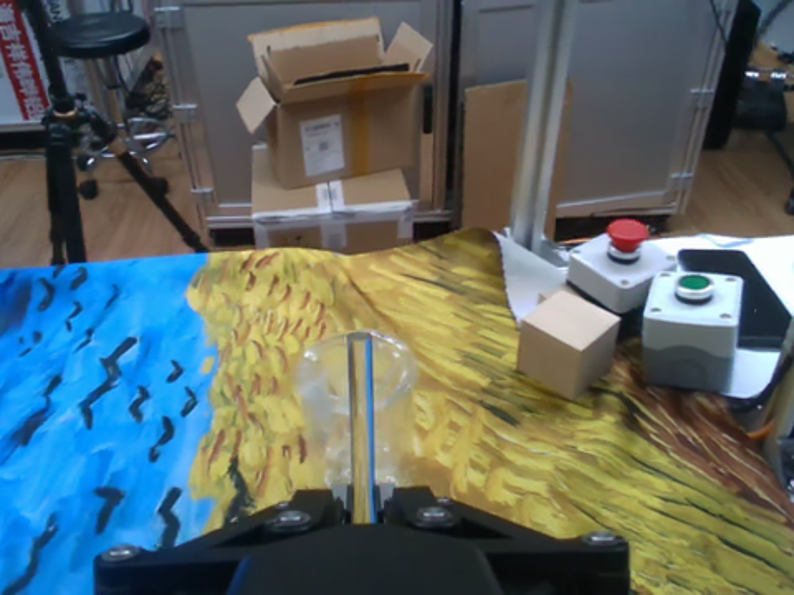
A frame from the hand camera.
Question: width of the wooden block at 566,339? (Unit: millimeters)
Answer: 84 millimeters

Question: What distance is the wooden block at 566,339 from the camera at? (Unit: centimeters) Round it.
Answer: 61 centimeters

